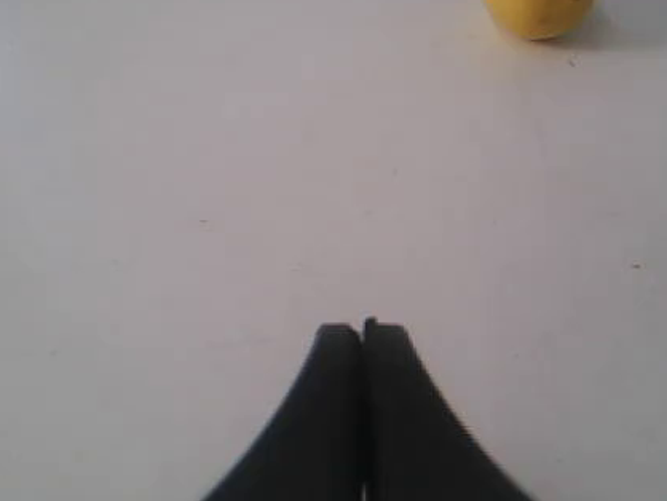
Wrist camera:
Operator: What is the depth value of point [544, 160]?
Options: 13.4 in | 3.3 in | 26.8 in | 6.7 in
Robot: 13.4 in
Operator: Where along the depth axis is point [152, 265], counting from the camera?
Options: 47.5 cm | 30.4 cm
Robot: 30.4 cm
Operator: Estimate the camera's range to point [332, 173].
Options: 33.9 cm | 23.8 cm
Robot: 33.9 cm
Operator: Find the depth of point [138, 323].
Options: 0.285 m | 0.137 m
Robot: 0.285 m
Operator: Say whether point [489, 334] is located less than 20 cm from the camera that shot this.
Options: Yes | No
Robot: No
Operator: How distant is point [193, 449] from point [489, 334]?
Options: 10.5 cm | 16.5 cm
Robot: 10.5 cm
